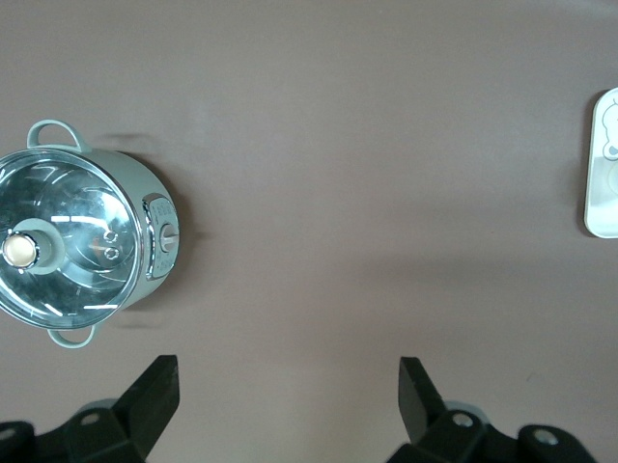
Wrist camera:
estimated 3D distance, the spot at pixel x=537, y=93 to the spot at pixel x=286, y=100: 37.3 centimeters
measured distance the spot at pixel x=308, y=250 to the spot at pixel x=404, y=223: 15.7 centimeters
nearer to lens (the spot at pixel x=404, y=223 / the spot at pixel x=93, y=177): the spot at pixel x=93, y=177
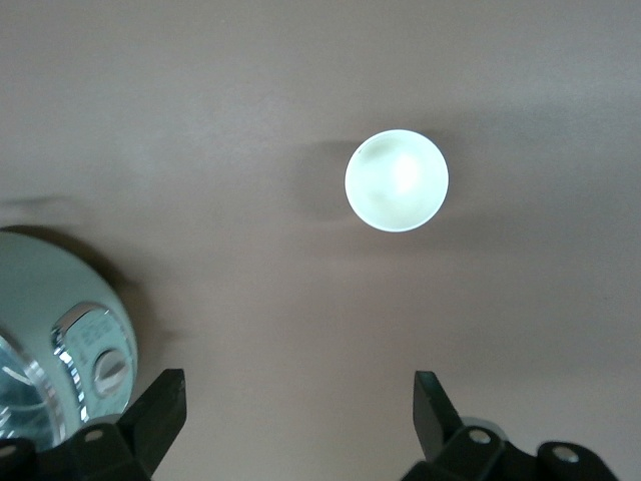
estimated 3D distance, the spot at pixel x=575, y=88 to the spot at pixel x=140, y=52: 39.4 centimeters
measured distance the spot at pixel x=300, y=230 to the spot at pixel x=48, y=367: 23.5 centimeters
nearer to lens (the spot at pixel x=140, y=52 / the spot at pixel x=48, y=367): the spot at pixel x=48, y=367
